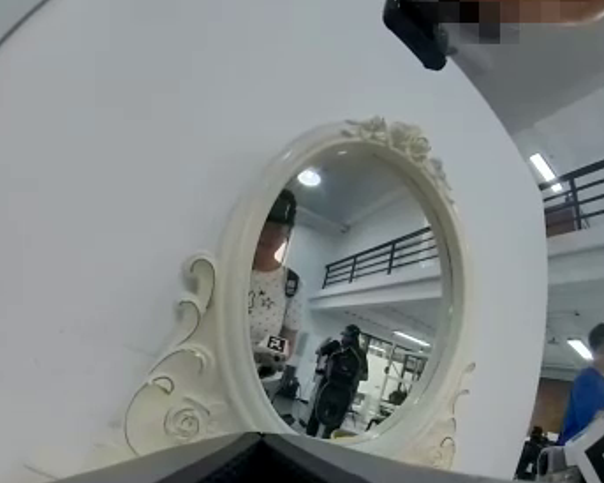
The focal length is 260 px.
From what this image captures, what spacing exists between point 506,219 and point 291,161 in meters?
0.73

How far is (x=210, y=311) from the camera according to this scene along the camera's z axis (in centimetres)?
33.5

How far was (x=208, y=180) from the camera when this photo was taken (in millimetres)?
430

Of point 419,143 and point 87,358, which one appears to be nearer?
point 87,358

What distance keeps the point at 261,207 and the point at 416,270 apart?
37.0 centimetres

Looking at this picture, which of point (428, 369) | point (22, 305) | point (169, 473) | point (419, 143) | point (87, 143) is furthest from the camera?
point (419, 143)

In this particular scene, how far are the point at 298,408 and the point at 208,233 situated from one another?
0.32 m

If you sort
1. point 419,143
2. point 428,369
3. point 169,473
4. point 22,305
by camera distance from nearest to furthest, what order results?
point 169,473, point 22,305, point 428,369, point 419,143

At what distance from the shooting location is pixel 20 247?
0.29 meters

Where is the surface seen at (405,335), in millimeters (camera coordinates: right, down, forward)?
(218, 185, 513)

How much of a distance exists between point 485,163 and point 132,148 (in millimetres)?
939

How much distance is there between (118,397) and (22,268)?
26.0 centimetres

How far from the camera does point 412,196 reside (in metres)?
0.61

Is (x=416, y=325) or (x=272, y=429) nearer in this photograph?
(x=272, y=429)

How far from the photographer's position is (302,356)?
409 mm

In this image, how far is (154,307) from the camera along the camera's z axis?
34.8cm

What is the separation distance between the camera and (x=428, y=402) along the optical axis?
0.45m

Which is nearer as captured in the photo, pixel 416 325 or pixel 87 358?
pixel 87 358

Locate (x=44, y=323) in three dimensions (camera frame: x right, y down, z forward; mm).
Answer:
(-384, 102, 277)

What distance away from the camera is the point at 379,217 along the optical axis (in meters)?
0.56

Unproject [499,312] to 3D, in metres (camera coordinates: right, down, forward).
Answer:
(0.542, 0.165, 0.636)

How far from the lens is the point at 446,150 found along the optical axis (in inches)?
27.25

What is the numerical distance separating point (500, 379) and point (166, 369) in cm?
82.0
